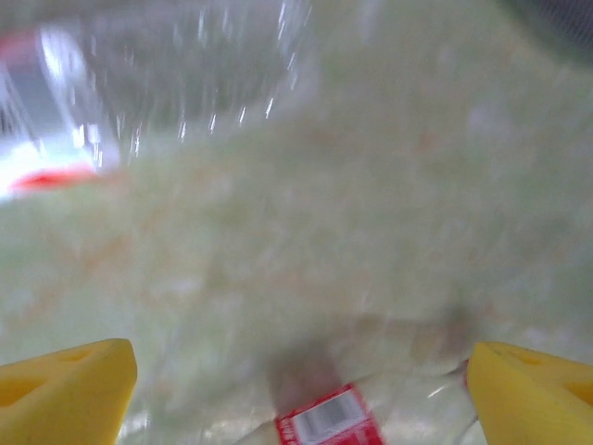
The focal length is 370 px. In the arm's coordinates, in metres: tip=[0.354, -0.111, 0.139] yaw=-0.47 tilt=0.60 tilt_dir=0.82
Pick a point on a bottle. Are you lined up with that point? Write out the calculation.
Bottle: at (97, 85)
Where the gripper would land, going straight down: (263, 284)
Gap right in the picture: about -0.095 m
Gap up in the picture: about 0.110 m
Picture right, in the arm's axes = (cos(yaw), sin(yaw)) = (cos(-0.47), sin(-0.47)) = (0.892, -0.453)
Picture up, in the arm's axes = (-sin(yaw), cos(yaw)) = (0.453, 0.892)
Move = gap right * picture right + gap up * picture up = -0.095 * (0.892, -0.453) + 0.110 * (0.453, 0.892) = (-0.035, 0.141) m
Target = tip + move = (0.354, -0.111) + (-0.035, 0.141) = (0.319, 0.030) m
Length of the move = sqrt((-0.035)^2 + 0.141^2) = 0.145 m
Lined up (within 0.02 m)? 0.145 >= 0.02, so no
